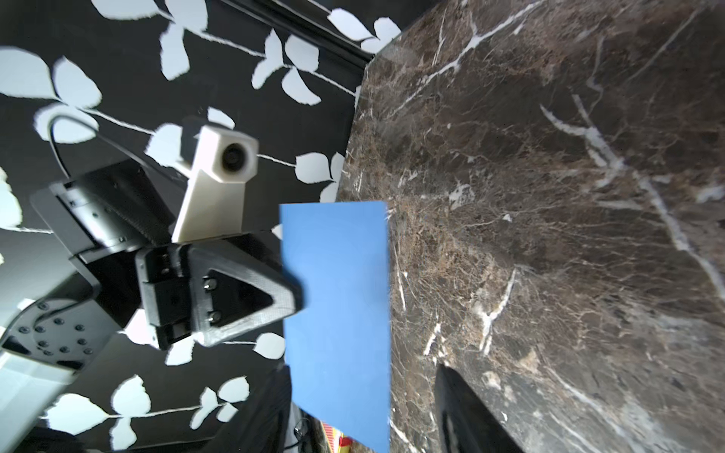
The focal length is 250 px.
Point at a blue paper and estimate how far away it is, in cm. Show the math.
Location: (336, 234)
Edges: (333, 203), (339, 429)
Size in the image = sqrt((339 - 333)^2 + (429 - 203)^2) = 226 px
Physical size ≈ 11.7 cm
Depth = focal length * physical size / size in the image = 250 * 11.7 / 226 = 12.9 cm
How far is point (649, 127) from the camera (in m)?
0.145
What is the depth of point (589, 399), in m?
0.148
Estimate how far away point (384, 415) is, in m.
0.126
